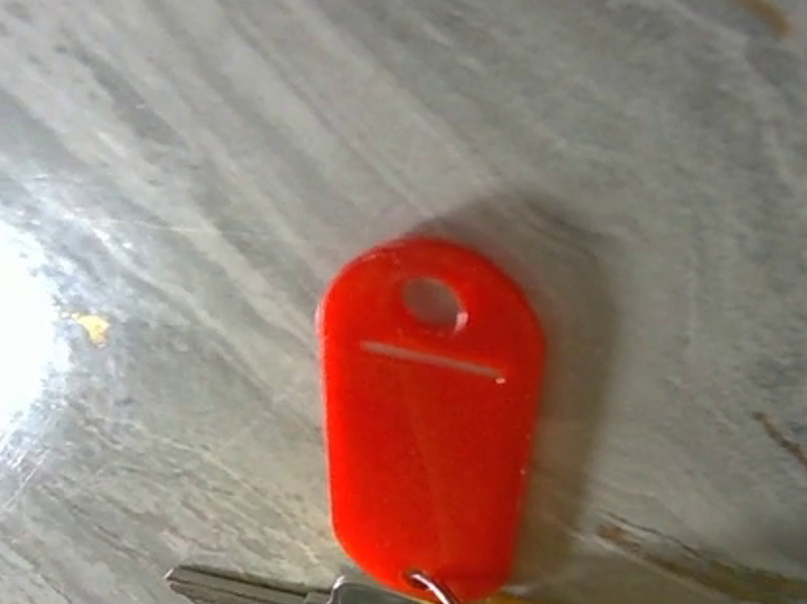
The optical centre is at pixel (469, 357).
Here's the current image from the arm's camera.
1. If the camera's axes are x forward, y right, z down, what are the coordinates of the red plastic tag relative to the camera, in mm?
(70, -4, -2)
